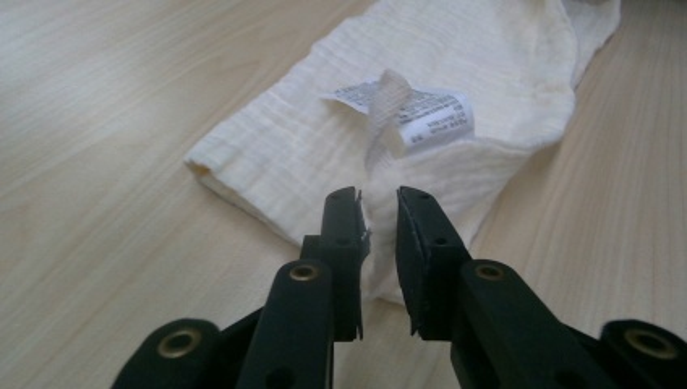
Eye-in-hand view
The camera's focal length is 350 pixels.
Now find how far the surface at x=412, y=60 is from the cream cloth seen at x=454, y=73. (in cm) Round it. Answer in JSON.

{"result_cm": 3}

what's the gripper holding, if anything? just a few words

nothing, the jaws look open

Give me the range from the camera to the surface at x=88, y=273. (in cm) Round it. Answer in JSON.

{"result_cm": 14}

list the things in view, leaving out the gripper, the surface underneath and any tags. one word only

cloth

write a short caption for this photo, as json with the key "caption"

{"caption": "black gripper jaws over a cream cloth with a printed tag on a light wood surface"}

